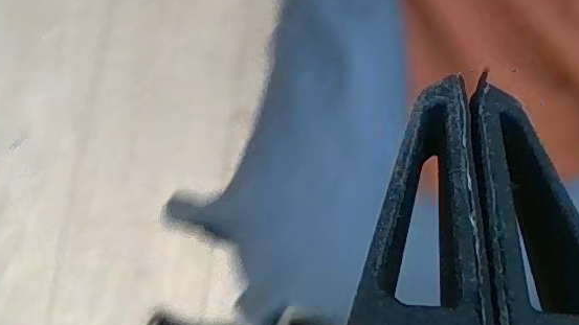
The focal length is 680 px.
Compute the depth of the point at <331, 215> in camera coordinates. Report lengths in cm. 46.5 centimetres.
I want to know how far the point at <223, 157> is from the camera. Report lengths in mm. 1089 millimetres.
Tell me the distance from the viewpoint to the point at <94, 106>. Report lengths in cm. 110.6 centimetres.
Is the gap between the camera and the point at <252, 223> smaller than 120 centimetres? Yep.
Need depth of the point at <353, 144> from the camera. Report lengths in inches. 18.4 inches.
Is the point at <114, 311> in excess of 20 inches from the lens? Yep.
